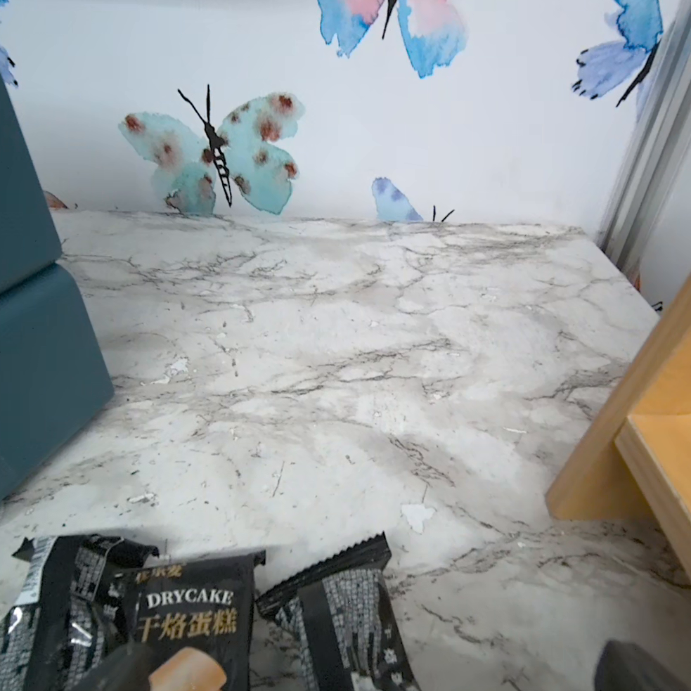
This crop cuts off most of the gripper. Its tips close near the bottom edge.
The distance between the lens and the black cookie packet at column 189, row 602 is 16.2 cm.
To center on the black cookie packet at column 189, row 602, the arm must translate left.
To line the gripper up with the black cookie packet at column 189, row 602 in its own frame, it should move 6.1 cm left and 4.0 cm down.
